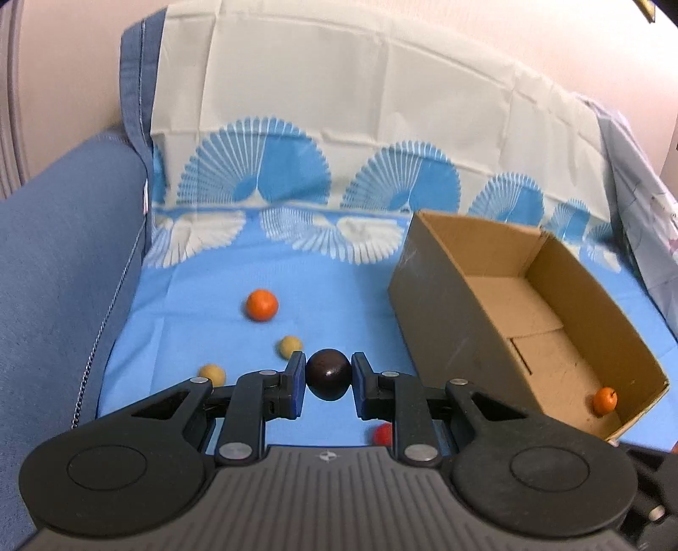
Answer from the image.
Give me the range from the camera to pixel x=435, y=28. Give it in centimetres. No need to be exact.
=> 45 cm
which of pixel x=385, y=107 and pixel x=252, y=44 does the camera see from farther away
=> Pixel x=385, y=107
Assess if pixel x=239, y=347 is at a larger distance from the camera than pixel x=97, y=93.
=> No
